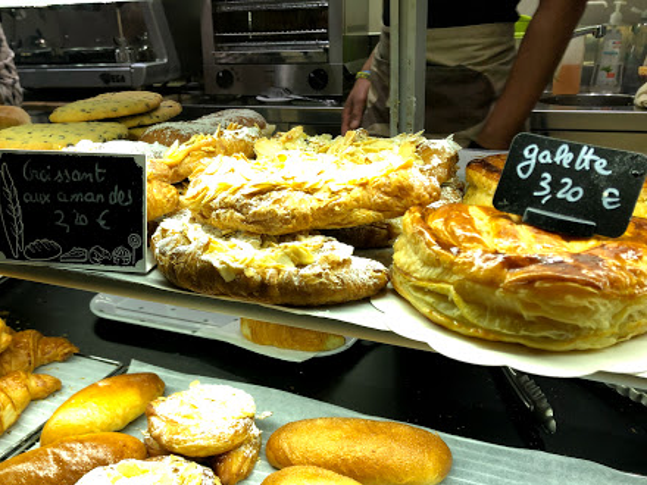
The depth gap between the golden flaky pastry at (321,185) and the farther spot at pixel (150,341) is 29.1 centimeters.
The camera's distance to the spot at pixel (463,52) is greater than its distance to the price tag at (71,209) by 30.8 centimeters.
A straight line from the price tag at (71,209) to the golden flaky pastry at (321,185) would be 15.5 centimeters long.
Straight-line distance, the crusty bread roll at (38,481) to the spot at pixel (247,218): 24.0 centimeters.
